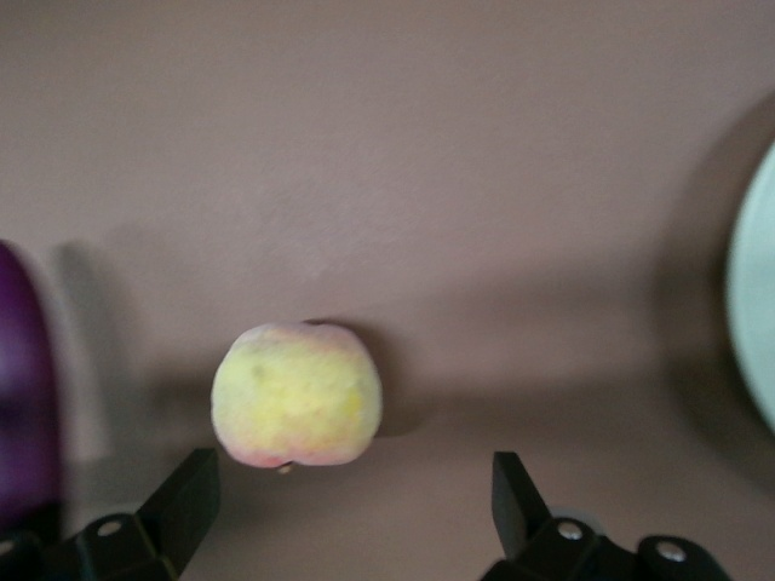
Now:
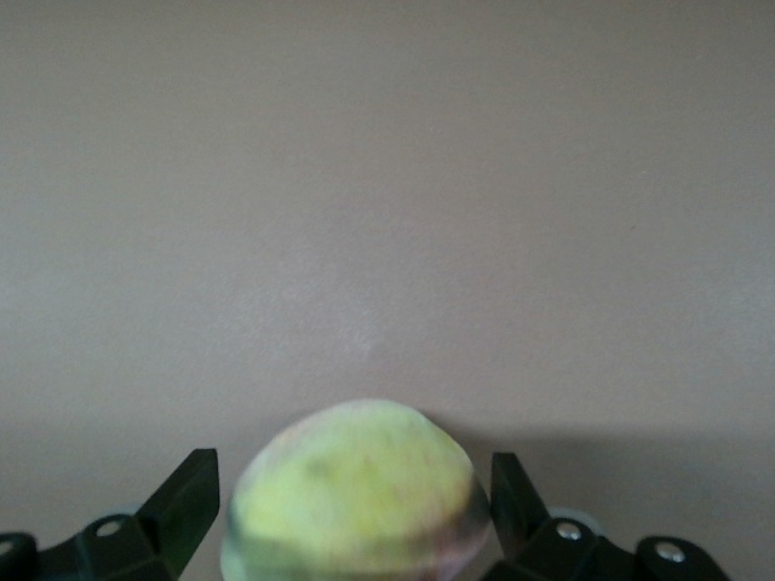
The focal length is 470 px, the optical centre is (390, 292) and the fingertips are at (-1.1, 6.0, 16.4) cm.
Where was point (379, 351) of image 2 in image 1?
[325, 276]
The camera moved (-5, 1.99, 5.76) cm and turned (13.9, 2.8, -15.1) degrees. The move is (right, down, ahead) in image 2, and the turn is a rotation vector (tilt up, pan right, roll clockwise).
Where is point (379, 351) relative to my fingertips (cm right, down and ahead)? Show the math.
Match in image 1: (325, 276)
Lens distortion: small
Without the rotation = (325, 276) rotated by (-13.9, -2.8, 15.1) degrees = (292, 370)
Disparity in x = 292 - 379 = -87 px
Pixels from centre = 292 - 390 = -98 px
Depth = (focal length * move right - pixels from centre * move ahead) / disparity = (470 * (-5) - (-98) * 5.76) / (-87) = (-2350 - (-564.48)) / (-87) = -1785.52 / (-87) = 20.5 cm
Right of the camera = (x - centre x) * depth / focal length = (379 - 390) * 20.5 / 470 = -0.5 cm
Down from the camera = (y - centre y) * depth / focal length = (351 - 292) * 20.5 / 470 = 2.6 cm
Offset = (right, down, depth) - fingertips = (-0.5, 2.6, 20.5) - (-1.1, 6.0, 16.4) = (0.6, -3.4, 4.1) cm
Is that point where the fingertips would close? no
